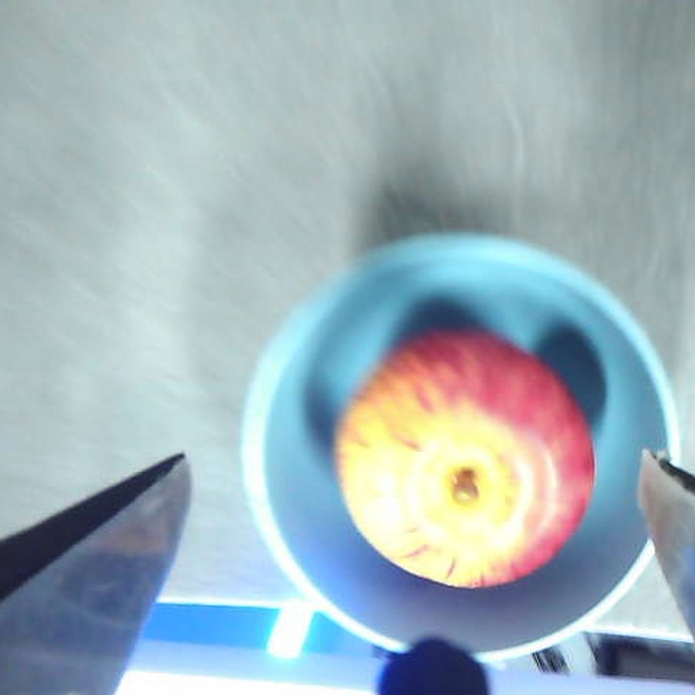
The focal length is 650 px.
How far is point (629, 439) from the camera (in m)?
0.208
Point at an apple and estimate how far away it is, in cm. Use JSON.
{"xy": [468, 458], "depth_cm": 18.0}
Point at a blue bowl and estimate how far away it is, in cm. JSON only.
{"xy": [284, 478], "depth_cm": 20.1}
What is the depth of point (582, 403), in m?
0.224
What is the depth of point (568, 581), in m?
0.204
